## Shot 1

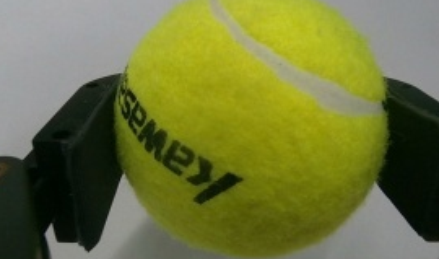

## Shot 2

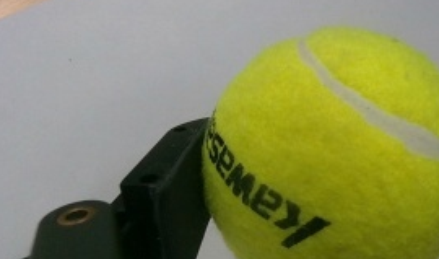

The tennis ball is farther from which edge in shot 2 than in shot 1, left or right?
Left
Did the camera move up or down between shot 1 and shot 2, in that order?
Up
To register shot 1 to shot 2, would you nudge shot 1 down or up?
Down
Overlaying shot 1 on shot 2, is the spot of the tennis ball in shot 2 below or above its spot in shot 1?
Below
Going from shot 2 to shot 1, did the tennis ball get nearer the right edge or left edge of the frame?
Left edge
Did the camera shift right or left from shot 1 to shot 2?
Left
